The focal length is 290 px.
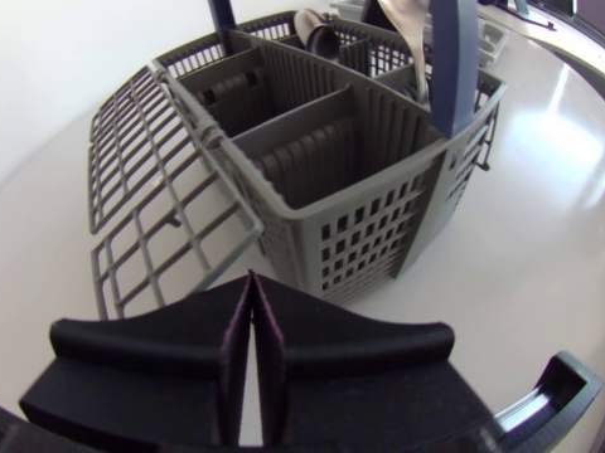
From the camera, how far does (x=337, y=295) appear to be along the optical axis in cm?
15.5

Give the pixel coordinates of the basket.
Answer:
(364, 178)

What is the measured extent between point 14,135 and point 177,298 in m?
0.532

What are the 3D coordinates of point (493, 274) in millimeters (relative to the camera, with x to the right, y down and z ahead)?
(145, 38, 178)

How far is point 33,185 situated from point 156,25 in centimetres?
42.6

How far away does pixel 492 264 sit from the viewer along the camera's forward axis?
0.183 m

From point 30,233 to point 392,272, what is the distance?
40.5cm

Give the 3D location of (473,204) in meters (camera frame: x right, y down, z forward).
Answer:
(0.149, -0.016, 0.215)

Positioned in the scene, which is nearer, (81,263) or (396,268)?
(396,268)

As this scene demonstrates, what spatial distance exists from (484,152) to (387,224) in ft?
0.682

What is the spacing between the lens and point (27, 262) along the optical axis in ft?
0.703

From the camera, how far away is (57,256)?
0.218 m

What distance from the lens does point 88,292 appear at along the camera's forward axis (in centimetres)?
19.3

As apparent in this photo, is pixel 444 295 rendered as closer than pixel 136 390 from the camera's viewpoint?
No

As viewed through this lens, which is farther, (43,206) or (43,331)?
(43,206)

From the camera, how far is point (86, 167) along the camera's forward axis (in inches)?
11.92

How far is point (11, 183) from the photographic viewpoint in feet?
1.061

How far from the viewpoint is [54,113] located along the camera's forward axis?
1.232 feet
